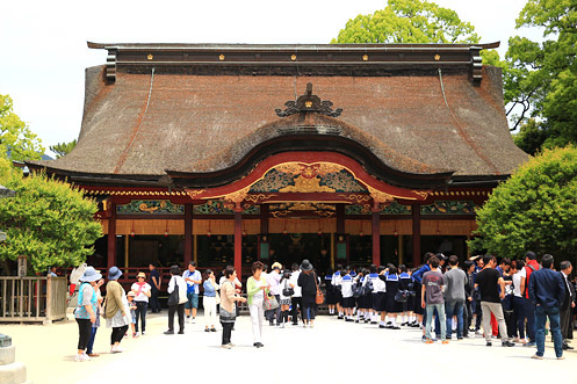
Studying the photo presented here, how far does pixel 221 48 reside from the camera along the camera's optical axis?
3052 centimetres

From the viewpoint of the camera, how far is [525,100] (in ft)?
125

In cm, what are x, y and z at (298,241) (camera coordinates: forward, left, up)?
(2617, -40, -190)

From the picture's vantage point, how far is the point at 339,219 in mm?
25239

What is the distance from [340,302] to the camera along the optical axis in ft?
70.5

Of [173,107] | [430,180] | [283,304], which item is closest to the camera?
[283,304]

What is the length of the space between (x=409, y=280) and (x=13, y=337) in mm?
9414

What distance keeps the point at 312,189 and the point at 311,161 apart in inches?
49.3

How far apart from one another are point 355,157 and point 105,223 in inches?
367

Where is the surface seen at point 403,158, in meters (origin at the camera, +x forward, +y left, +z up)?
(22.43, -3.73, 1.09)

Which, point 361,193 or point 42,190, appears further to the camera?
point 361,193

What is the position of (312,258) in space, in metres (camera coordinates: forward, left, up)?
(26.23, -0.93, -2.53)

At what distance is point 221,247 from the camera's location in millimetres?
25806

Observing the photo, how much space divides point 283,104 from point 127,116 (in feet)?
21.0

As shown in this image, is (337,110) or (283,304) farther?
(337,110)

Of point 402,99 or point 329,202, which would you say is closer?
point 329,202

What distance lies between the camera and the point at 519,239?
19173 mm

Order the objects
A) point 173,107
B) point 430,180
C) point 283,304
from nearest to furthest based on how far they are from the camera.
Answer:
point 283,304, point 430,180, point 173,107

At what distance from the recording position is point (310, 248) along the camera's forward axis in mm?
26236

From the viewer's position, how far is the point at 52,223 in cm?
1911

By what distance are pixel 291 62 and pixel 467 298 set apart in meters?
16.6

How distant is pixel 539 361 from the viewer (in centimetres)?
1170

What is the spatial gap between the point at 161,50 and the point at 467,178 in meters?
14.8
